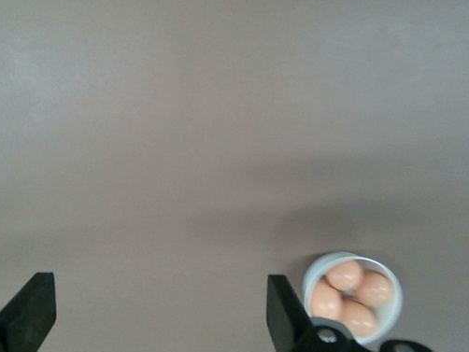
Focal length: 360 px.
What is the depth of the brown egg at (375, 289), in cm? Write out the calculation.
Actual size: about 4.2 cm
Edges: (367, 305), (383, 276)
Size in pixels = sqrt((383 - 367)^2 + (305 - 276)^2) = 33 px
Depth = focal length * actual size / size in pixels = 360 * 4.2 / 33 = 45.8 cm
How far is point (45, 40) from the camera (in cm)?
45.1
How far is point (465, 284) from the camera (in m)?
0.495
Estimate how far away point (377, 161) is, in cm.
47.3
